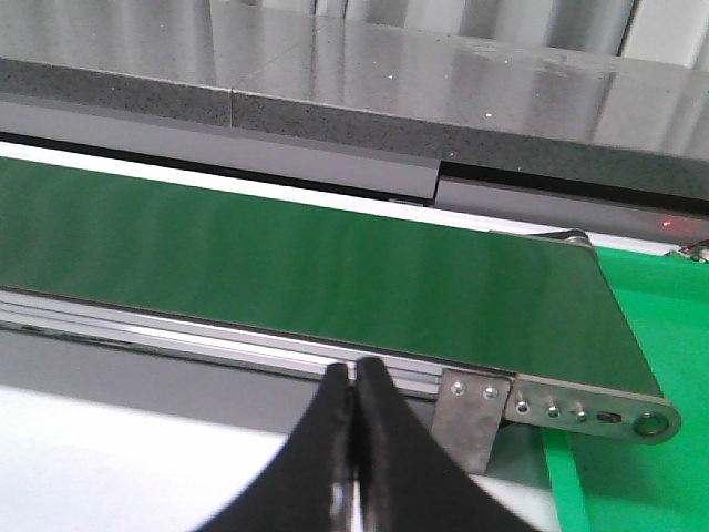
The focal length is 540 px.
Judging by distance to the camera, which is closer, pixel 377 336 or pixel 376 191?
pixel 377 336

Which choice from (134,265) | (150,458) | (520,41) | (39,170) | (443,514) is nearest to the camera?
(443,514)

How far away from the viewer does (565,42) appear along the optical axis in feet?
3.39

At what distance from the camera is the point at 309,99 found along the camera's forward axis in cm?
54.7

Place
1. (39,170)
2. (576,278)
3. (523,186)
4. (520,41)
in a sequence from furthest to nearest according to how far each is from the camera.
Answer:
(520,41)
(523,186)
(39,170)
(576,278)

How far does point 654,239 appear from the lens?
0.57 metres

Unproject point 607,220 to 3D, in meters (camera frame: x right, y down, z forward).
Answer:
(0.267, -0.035, 0.572)

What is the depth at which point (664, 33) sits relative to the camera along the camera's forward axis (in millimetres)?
999

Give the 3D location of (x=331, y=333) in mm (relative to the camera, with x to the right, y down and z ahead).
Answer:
(-10, 41, 282)

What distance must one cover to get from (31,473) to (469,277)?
26.1 centimetres

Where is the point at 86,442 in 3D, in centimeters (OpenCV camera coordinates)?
(-14.1, 10.1, 29.4)

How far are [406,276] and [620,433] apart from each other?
0.459ft

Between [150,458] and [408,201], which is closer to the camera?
[150,458]

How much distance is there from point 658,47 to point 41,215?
3.503 ft

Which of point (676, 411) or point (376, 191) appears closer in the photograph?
point (676, 411)

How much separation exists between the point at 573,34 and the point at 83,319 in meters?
1.02

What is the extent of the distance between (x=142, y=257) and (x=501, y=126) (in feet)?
1.22

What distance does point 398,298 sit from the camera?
0.32 metres

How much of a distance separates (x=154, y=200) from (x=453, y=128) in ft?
0.96

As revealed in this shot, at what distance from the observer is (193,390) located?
0.33 m

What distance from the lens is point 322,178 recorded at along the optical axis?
587 millimetres

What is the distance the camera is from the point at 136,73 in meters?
0.55

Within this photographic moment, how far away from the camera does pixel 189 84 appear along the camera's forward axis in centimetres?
54.3
